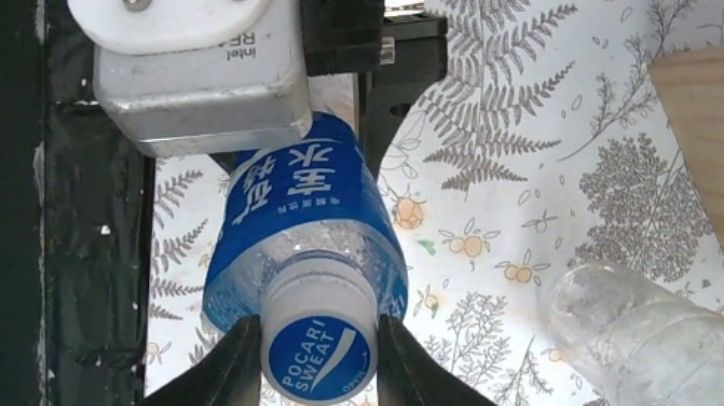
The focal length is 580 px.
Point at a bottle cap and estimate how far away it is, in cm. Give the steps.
Position in the image: (318, 307)
Edge pixels: (319, 259), (319, 405)
Span in the image = 405 - 259 = 146 px
Actual span ≈ 3.5 cm
Depth = focal length * actual span / span in the image = 580 * 3.5 / 146 = 13.9 cm
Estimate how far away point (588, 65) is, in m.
0.320
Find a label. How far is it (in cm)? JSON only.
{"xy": [318, 358], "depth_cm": 13.5}
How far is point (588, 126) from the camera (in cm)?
32.9
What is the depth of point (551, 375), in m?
0.371
